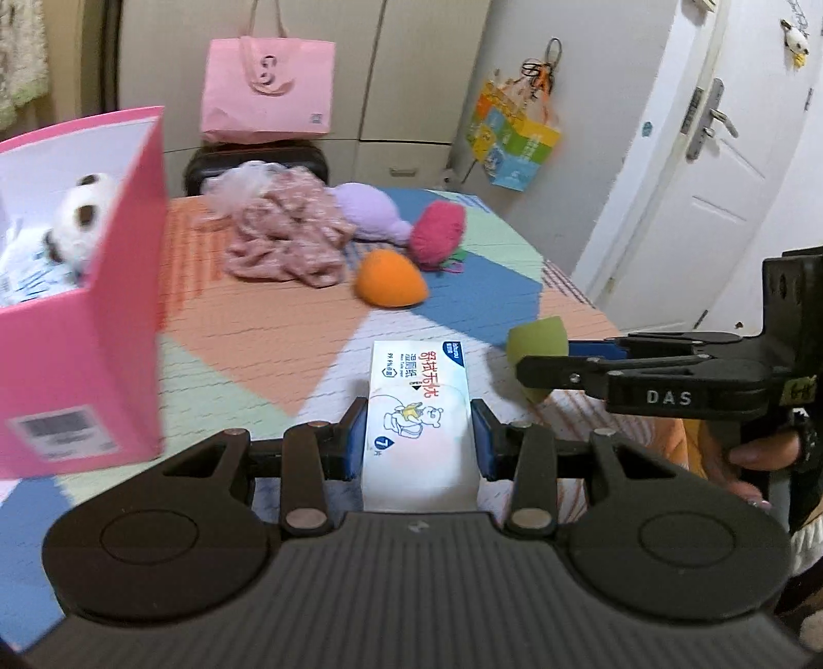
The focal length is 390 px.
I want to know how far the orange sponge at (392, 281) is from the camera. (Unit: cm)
~27.2 cm.

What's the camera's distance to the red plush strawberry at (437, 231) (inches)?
~12.1 in.

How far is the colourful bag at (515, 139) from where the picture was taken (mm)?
~809 mm.

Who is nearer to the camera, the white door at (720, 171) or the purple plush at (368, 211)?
The purple plush.

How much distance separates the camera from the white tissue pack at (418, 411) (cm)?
~14.3 cm.

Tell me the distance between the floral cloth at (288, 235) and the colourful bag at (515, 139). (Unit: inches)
~28.1 in.

